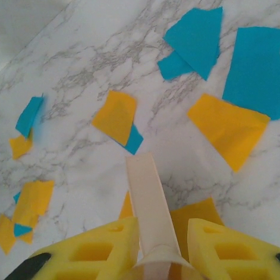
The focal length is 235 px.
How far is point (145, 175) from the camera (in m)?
0.160
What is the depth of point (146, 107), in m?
0.267
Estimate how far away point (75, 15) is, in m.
0.368
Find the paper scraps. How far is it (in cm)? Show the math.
Position in the image: (229, 128)
Edge pixels: (193, 106), (254, 146)
Size in pixels = √((254 - 193)² + (146 - 106)²) = 73 px
Actual size ≈ 7.2 cm
Distance = focal length · actual size / size in pixels = 235 · 7.2 / 73 = 23.2 cm
